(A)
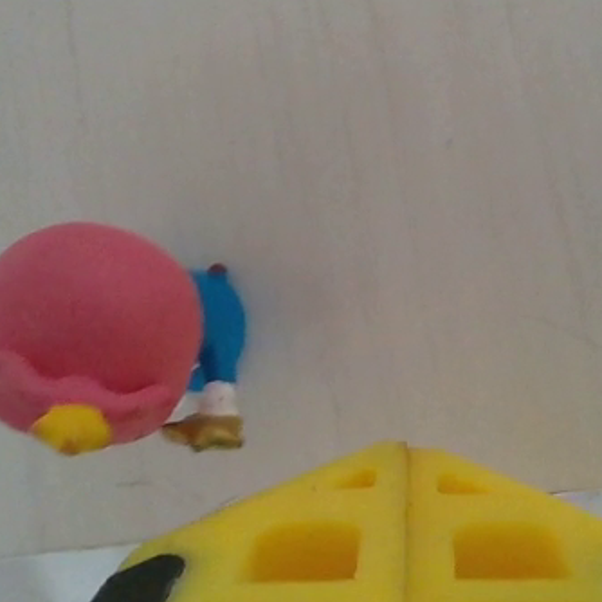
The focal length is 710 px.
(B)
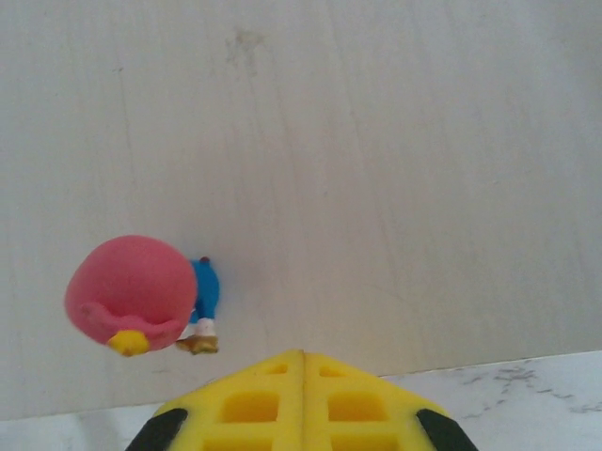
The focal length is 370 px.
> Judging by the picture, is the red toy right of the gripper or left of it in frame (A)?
left
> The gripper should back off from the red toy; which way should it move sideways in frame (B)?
right
